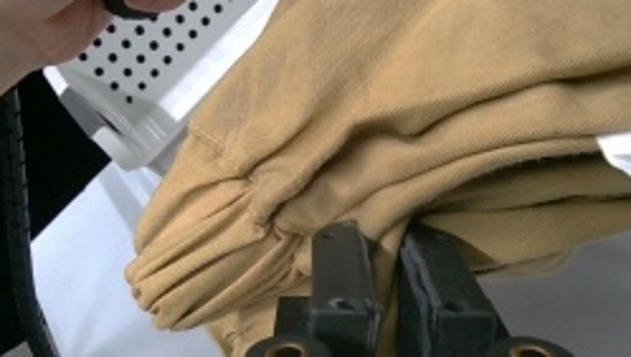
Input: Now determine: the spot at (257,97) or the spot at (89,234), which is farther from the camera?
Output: the spot at (89,234)
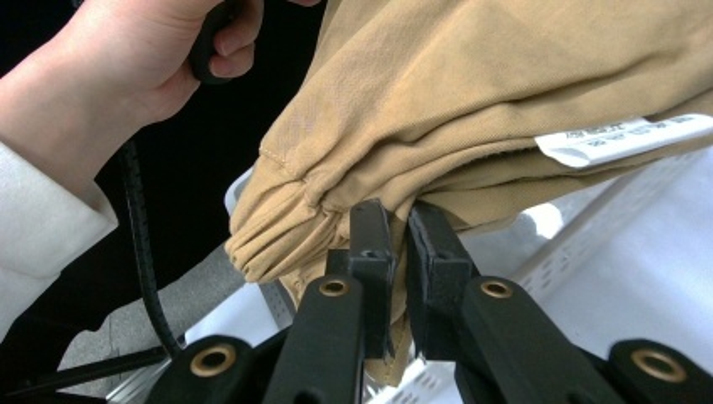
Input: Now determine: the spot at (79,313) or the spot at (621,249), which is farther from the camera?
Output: the spot at (79,313)
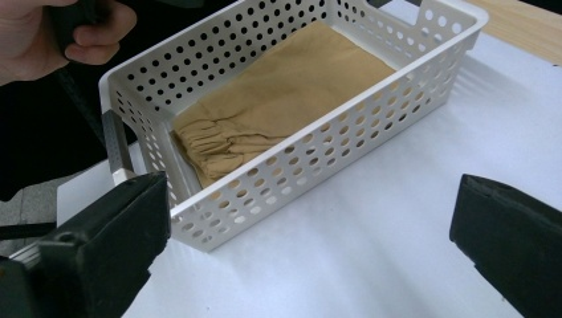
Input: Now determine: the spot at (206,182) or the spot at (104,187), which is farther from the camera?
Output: the spot at (104,187)
